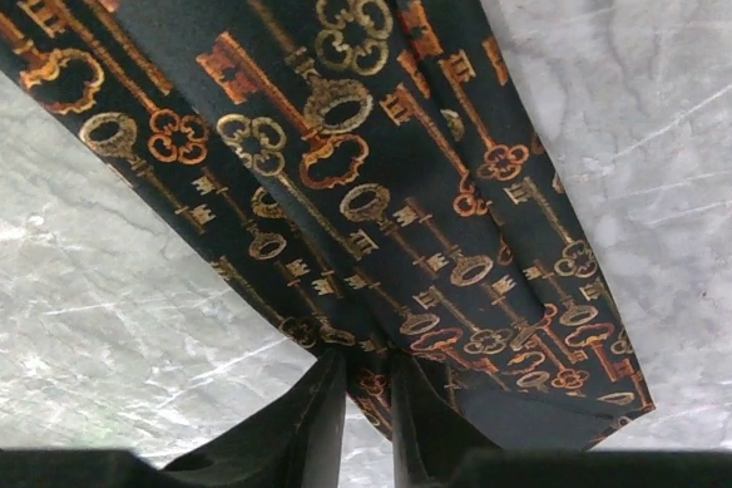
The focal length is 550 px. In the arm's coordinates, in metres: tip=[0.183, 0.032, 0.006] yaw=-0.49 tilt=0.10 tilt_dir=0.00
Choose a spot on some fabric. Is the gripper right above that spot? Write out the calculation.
Fabric: at (308, 123)
Spot straight below the gripper: (366, 361)
Gap right in the picture ≈ -0.007 m
Gap up in the picture ≈ 0.073 m
Picture right, in the arm's axes = (cos(yaw), sin(yaw)) = (cos(-0.49), sin(-0.49)) = (0.882, -0.471)
Picture up, in the arm's axes = (-sin(yaw), cos(yaw)) = (0.471, 0.882)
Move = gap right · picture right + gap up · picture up = -0.007 · (0.882, -0.471) + 0.073 · (0.471, 0.882) = (0.028, 0.068) m
Goal = tip + move = (0.183, 0.032) + (0.028, 0.068) = (0.211, 0.100) m
Distance to move = √(0.028² + 0.068²) = 0.074 m
Lined up (within 0.02 m)? 0.074 ≥ 0.02, so no
